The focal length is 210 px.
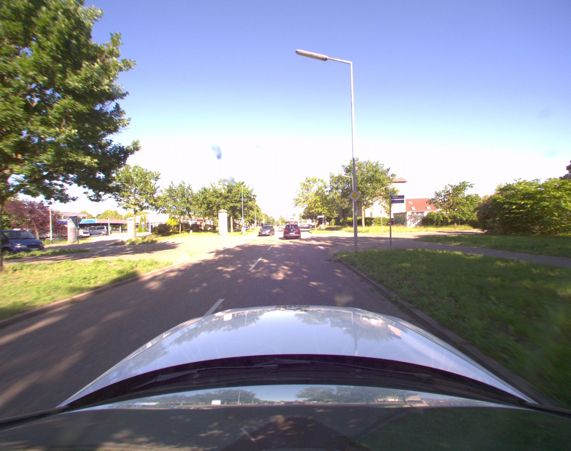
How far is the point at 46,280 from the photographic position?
21.5ft

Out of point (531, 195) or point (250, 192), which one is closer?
point (531, 195)

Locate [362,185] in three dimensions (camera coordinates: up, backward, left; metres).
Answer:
(6.42, -35.88, -12.29)

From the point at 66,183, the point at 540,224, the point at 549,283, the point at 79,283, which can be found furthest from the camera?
the point at 540,224

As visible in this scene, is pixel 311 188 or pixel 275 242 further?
pixel 311 188

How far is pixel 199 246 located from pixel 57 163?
40.4 ft

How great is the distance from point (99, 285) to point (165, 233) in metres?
33.1

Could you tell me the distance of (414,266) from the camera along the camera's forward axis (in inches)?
250

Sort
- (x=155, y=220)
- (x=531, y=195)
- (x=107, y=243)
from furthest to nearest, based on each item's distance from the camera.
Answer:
(x=155, y=220) → (x=107, y=243) → (x=531, y=195)

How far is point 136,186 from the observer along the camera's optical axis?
24960 mm

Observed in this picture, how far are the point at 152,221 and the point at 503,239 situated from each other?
7125 cm

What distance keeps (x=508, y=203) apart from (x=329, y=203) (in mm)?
27422

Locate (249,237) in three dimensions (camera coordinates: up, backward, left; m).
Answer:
(-1.85, -31.15, 5.91)

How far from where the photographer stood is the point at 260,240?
75.1 feet

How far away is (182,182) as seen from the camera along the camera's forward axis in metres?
35.5

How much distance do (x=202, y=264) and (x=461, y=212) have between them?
3484 centimetres

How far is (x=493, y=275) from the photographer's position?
16.6ft

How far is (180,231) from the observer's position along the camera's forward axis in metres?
38.1

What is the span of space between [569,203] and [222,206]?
3858cm

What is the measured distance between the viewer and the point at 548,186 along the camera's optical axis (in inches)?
511

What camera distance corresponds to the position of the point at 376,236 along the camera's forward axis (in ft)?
76.6

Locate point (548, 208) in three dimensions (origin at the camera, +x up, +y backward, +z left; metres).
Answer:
(0.95, -13.11, -15.91)

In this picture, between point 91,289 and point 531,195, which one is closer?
point 91,289
